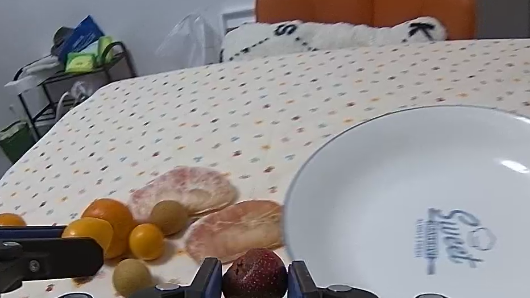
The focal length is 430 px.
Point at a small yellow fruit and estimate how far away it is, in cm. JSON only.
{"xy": [129, 275], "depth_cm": 24.9}
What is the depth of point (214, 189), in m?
0.317
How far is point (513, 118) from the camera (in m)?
0.260
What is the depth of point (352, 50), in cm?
52.6
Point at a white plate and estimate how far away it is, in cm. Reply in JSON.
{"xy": [483, 208], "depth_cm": 24.5}
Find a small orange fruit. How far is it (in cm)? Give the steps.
Position in the image: (145, 242)
Endpoints: (128, 241), (164, 241)
Size in the image = 164 − 128 = 36 px
Actual size ≈ 2.5 cm
Depth = focal length × actual size ÷ size in the image = 430 × 2.5 ÷ 36 = 29.9 cm
